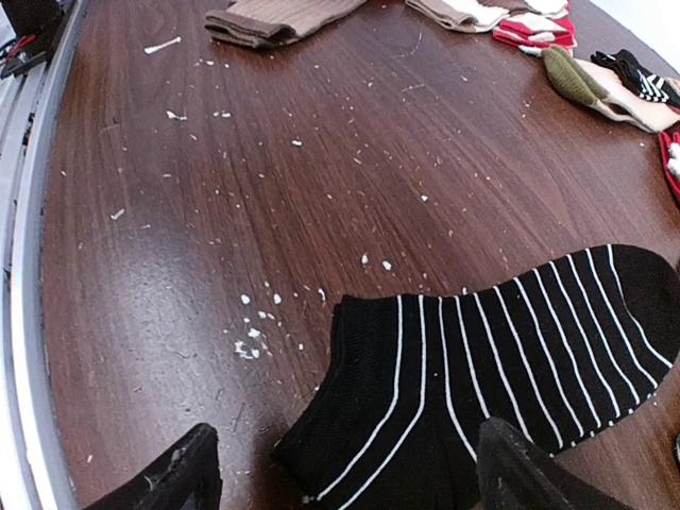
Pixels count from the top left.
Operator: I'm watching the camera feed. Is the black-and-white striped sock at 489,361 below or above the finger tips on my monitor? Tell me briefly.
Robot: In the 2D image, the black-and-white striped sock at 489,361 is above the finger tips.
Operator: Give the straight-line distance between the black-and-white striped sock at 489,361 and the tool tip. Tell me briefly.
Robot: roughly 6.8 centimeters
